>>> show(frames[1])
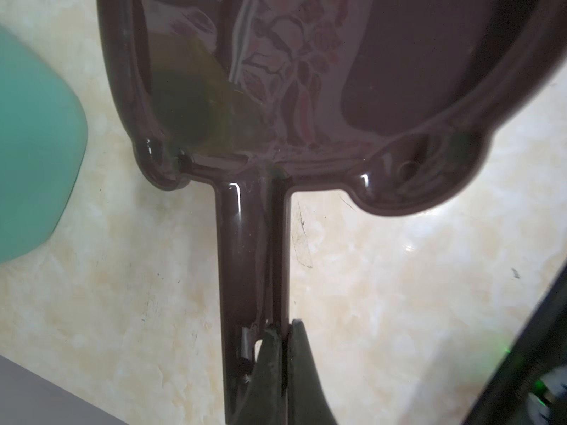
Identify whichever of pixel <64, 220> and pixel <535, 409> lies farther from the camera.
Pixel <64, 220>.

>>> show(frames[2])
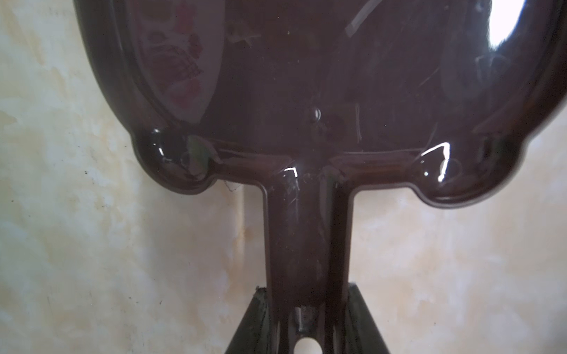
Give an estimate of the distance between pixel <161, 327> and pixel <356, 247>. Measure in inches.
5.8 inches.

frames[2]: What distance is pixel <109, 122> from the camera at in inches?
5.2 inches.

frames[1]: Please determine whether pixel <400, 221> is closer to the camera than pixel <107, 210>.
Yes.

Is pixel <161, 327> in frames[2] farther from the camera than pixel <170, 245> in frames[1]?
No.

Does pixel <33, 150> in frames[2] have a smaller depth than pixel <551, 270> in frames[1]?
Yes.

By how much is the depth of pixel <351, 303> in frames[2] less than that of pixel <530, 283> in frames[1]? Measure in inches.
3.9 inches.

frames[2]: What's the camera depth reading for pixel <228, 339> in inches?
6.5 inches.

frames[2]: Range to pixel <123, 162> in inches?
5.5 inches.

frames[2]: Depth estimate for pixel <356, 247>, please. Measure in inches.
4.9 inches.

